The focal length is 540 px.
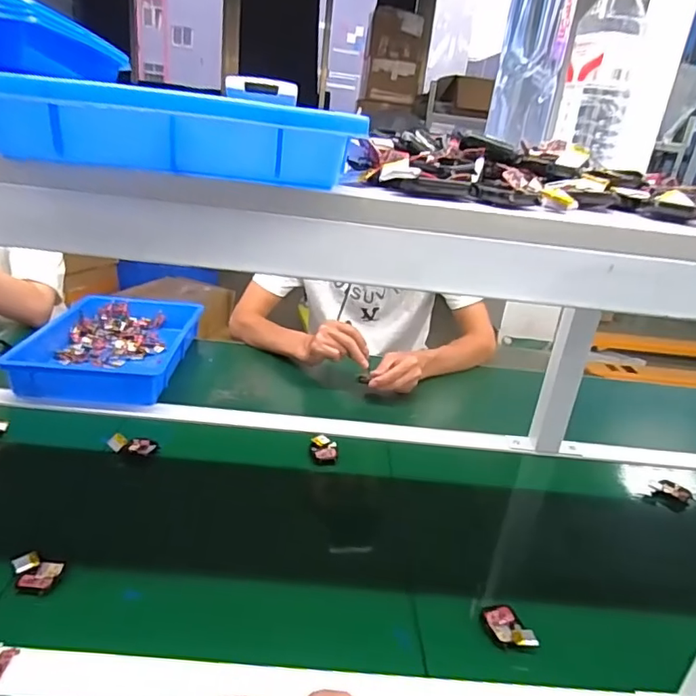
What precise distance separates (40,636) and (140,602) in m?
0.086

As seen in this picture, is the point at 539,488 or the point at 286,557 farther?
the point at 286,557

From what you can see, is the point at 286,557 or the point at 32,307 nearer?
the point at 32,307

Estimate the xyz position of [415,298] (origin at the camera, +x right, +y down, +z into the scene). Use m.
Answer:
(0.147, -0.109, 1.180)

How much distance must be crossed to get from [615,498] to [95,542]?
113.7 cm

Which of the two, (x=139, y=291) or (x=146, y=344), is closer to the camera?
(x=146, y=344)

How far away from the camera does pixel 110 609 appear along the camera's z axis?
1.701ft

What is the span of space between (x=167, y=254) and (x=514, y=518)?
818 millimetres

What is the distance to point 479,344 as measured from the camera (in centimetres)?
111.5

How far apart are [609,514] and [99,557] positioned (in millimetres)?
1123

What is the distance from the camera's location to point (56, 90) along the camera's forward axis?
27.3cm

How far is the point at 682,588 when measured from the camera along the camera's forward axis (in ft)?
2.530

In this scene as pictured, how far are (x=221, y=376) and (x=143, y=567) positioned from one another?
0.578m

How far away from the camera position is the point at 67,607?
51.1 centimetres

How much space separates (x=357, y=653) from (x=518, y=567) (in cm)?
51.3

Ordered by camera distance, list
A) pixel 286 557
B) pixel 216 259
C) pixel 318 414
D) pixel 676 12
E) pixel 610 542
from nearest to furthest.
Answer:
pixel 216 259, pixel 676 12, pixel 610 542, pixel 318 414, pixel 286 557

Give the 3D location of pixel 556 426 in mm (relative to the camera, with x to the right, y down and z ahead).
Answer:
(317, 119, 823)

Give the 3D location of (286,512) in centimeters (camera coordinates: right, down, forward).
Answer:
(-14.5, 38.7, 126.9)

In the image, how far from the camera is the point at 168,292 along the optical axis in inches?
98.97

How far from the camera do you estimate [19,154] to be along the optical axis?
0.302 m

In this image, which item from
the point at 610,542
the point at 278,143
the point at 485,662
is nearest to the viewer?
the point at 278,143

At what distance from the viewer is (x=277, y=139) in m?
0.309

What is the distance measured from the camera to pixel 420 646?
520 mm
